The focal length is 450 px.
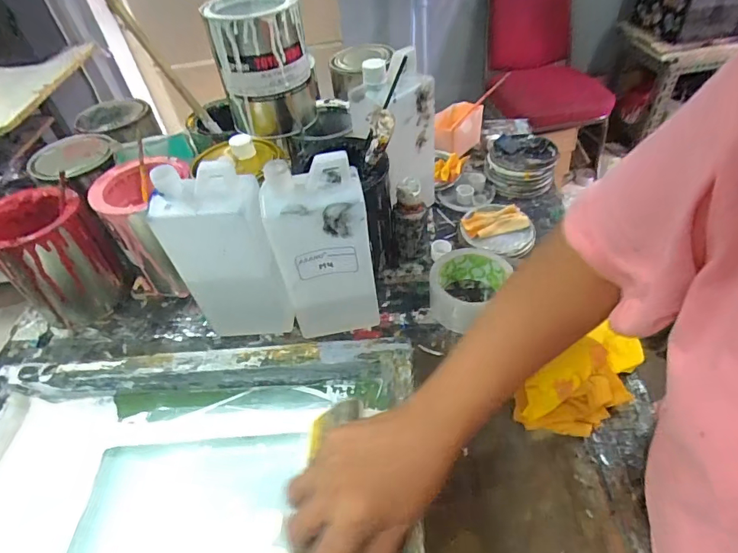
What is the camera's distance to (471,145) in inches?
31.69

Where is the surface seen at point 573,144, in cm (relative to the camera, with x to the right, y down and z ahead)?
(86.7, -56.3, 186.4)

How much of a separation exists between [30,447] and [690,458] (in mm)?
577

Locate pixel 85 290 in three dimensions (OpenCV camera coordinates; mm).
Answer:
(-348, 17, 566)

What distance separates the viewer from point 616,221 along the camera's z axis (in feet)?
1.120

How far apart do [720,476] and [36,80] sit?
211.2 centimetres

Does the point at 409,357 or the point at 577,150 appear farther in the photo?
the point at 577,150

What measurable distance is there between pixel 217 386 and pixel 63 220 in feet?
0.836

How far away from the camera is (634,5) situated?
207.6 centimetres

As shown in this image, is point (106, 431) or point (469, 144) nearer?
point (106, 431)

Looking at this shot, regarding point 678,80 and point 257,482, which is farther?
point 678,80

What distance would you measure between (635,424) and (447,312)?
0.714 ft

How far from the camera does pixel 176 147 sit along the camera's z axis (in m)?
0.601

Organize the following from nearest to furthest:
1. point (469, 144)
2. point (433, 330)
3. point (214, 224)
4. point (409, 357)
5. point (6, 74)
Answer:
point (214, 224)
point (409, 357)
point (433, 330)
point (469, 144)
point (6, 74)

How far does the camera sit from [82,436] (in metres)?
0.475

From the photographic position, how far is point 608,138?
1932mm

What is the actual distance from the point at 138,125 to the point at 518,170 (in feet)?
1.917

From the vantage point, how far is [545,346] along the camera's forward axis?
0.364 metres

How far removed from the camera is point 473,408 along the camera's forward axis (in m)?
0.351

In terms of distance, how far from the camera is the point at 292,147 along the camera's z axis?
0.577 m

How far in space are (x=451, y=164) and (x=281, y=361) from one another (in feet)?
1.349

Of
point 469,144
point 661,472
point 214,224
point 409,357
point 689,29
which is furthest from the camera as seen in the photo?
point 689,29

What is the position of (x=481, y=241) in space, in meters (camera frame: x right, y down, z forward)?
(0.155, -0.049, 0.610)
